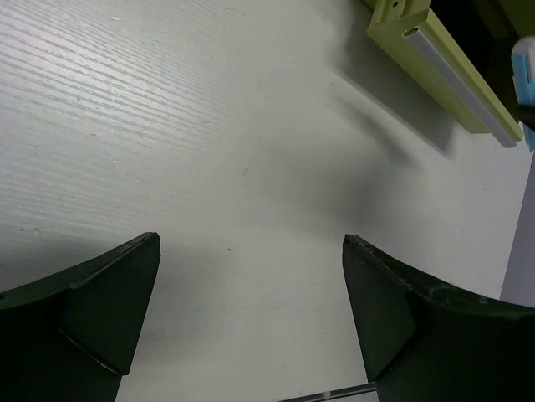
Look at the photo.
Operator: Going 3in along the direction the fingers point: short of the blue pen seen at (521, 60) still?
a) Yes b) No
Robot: a)
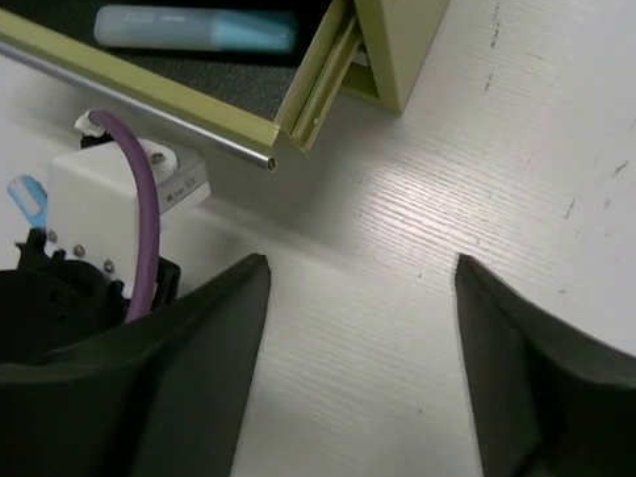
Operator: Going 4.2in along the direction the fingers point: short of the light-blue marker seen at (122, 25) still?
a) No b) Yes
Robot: b)
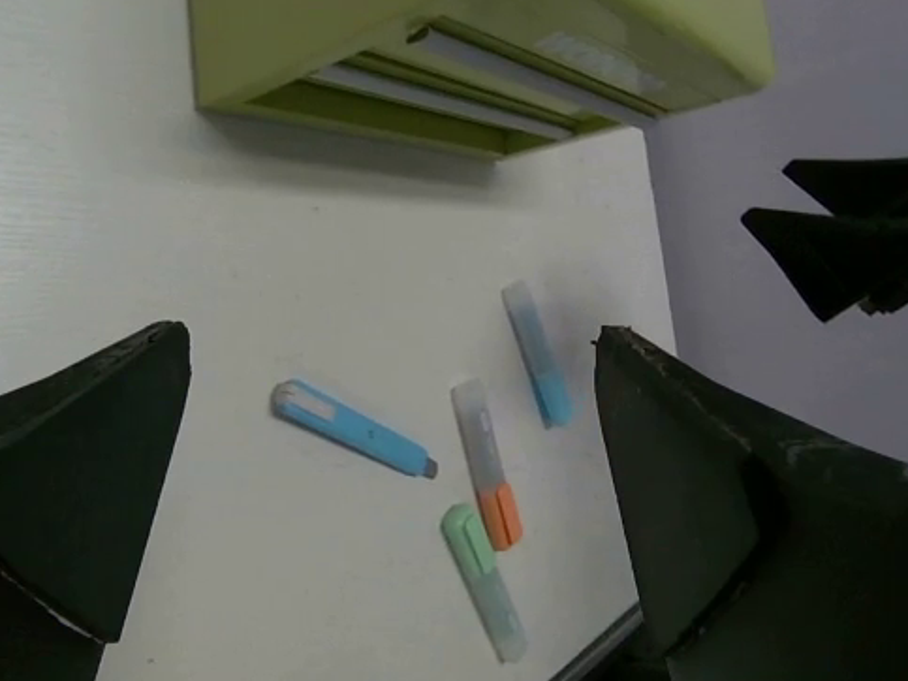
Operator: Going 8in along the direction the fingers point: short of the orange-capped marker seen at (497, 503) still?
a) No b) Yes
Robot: a)
